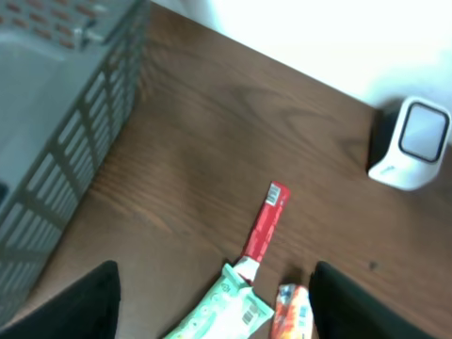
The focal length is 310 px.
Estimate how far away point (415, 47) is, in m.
0.435
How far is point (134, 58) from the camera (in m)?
0.303
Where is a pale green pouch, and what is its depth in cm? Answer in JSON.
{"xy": [232, 312], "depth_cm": 37.0}
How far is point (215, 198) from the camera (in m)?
0.441
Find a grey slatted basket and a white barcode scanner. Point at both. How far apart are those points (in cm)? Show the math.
Grey slatted basket: pixel (24, 65), depth ≈ 42.5 cm
White barcode scanner: pixel (410, 133), depth ≈ 45.9 cm
Gap in the image plane ≈ 56.9 cm
Depth gap = 45.9 - 42.5 = 3.4 cm
Distance = √(gap in the image plane² + depth gap²) = √(56.9² + 3.4²) = 57.0 cm
